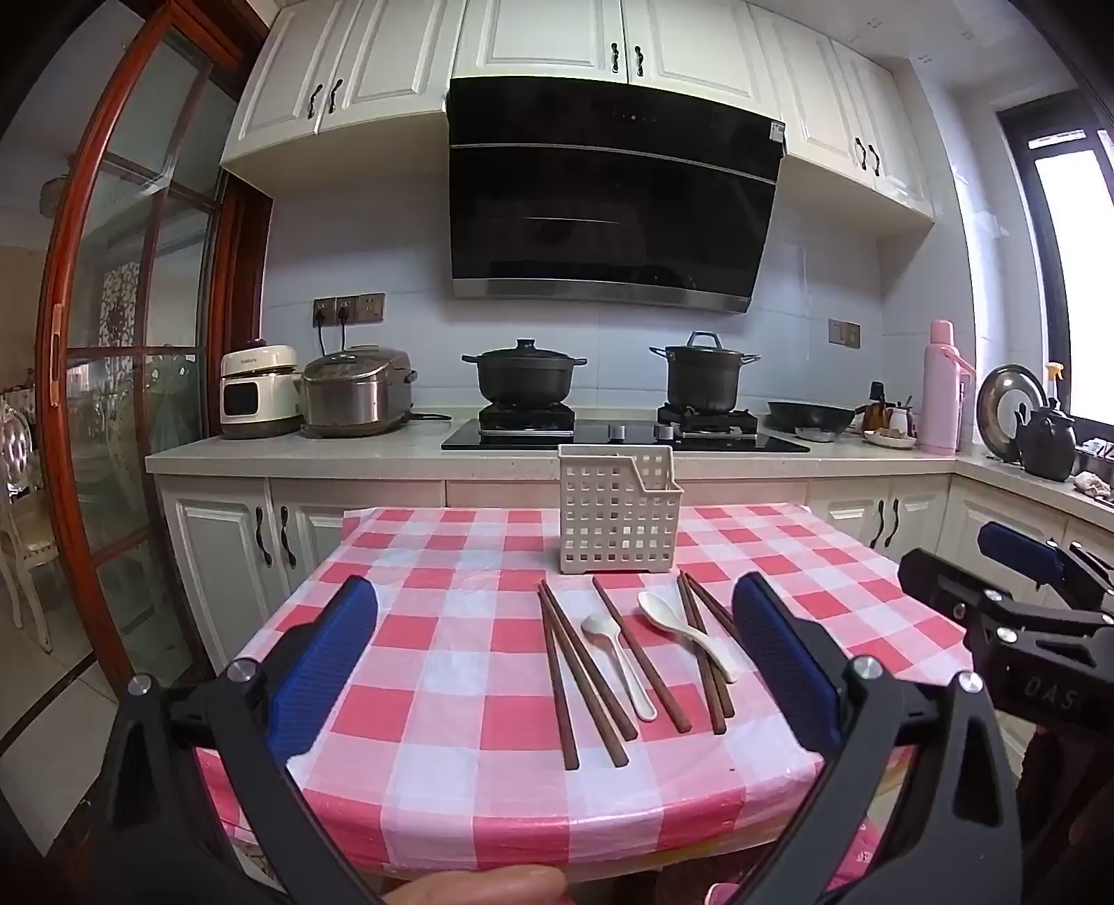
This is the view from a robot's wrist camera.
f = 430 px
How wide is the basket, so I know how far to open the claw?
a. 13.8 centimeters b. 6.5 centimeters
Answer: a. 13.8 centimeters
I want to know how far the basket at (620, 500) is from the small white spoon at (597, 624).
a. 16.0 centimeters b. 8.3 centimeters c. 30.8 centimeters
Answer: a. 16.0 centimeters
